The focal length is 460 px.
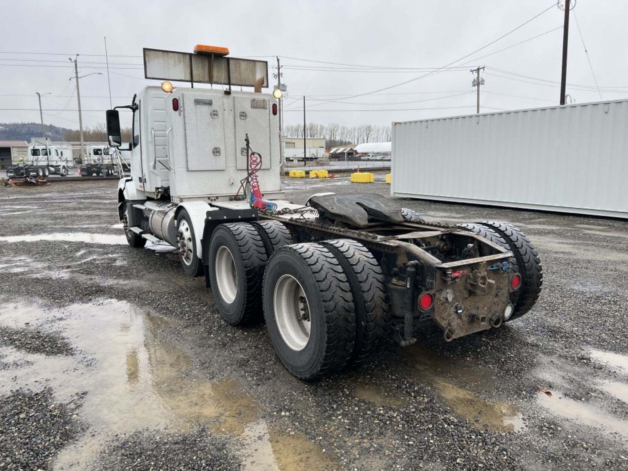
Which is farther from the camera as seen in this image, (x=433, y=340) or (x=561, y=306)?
(x=561, y=306)

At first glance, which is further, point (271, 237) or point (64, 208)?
point (64, 208)

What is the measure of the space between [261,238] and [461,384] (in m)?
2.41

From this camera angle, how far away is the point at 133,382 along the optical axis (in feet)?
12.5

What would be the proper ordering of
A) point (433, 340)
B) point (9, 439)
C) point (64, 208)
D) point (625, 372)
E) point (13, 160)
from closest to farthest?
1. point (9, 439)
2. point (625, 372)
3. point (433, 340)
4. point (64, 208)
5. point (13, 160)

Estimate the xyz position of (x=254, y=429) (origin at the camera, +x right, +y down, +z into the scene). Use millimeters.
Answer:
(-397, 1309, 3111)

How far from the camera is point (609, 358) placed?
4109mm

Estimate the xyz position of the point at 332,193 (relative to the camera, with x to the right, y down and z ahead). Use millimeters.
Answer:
(196, -453, 4984)

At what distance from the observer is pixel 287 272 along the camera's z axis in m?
3.81

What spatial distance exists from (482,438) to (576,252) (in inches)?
267

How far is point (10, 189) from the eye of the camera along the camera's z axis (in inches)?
1067

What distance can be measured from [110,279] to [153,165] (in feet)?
6.60

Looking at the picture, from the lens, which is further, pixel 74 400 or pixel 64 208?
pixel 64 208

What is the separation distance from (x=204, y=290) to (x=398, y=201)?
535 inches

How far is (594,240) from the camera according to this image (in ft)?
32.0

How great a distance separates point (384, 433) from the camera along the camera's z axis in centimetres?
305

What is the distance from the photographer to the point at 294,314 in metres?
4.09

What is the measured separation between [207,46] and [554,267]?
21.6 ft

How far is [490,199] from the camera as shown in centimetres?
1558

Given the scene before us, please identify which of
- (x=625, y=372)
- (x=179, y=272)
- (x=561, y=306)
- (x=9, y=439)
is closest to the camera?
(x=9, y=439)

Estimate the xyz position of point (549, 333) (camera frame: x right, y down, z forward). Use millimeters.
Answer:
(2382, 987, 4672)

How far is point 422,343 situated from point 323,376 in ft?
4.38

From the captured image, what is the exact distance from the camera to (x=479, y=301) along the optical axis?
353 centimetres
